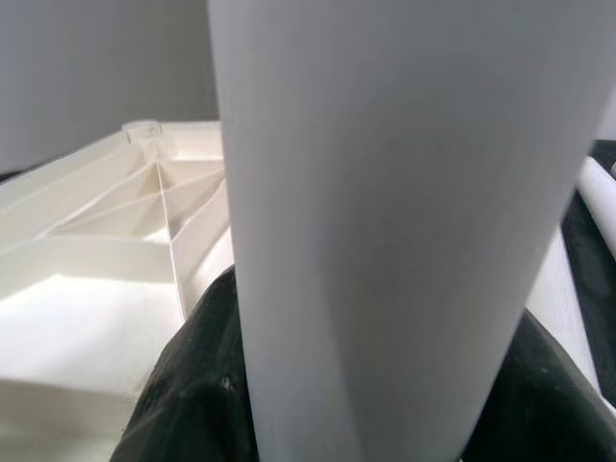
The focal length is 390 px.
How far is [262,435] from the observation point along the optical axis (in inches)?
2.43

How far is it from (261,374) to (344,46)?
0.150ft

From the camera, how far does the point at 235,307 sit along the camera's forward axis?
6.6 cm

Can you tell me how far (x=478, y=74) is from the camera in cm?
4.2

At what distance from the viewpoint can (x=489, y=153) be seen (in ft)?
0.152

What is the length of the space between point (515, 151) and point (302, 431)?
4.9cm

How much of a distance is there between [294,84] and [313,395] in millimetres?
42

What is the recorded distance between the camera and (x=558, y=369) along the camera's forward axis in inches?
2.28

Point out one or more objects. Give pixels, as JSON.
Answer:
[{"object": "leg", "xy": [405, 222]}]

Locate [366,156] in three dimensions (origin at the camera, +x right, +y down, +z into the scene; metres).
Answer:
(0.007, -0.008, 0.047)

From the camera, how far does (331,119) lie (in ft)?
0.150

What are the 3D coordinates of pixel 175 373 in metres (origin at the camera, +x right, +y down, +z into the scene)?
(-0.019, 0.022, 0.057)

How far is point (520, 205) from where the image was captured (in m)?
0.051

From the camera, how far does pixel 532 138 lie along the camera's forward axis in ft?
0.152

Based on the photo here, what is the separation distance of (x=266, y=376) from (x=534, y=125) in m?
0.049
